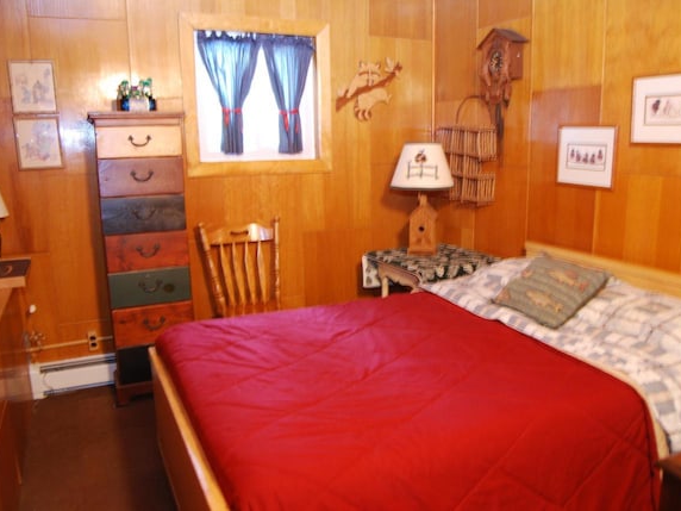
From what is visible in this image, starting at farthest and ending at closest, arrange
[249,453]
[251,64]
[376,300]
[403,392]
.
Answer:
[251,64]
[376,300]
[403,392]
[249,453]

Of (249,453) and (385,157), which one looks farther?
(385,157)

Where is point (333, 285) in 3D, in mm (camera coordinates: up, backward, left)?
(-210, -4362, 46)

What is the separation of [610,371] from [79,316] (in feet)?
10.0

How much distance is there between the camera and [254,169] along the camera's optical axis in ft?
13.2

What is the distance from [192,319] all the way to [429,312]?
146 cm

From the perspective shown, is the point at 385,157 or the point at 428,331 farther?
the point at 385,157

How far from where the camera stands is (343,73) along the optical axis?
4149 mm

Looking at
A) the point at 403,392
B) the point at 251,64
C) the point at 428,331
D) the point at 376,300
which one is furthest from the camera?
the point at 251,64

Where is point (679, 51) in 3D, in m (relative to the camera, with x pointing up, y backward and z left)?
(0.88, -2.64, -1.47)

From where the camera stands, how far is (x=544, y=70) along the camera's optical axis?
11.0 ft

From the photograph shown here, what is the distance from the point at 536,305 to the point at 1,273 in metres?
2.64

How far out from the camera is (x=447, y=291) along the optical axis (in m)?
3.22

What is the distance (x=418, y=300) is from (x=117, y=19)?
2370 millimetres

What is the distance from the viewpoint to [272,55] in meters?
4.01

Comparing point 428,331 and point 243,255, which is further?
point 243,255

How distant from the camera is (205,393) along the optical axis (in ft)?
7.14

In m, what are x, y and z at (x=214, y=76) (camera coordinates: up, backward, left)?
(1.12, -3.90, 0.79)

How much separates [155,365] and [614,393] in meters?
1.93

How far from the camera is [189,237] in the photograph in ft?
12.9

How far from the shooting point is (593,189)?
10.3 ft

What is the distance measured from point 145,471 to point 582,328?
210 centimetres

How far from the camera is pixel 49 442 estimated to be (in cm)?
322
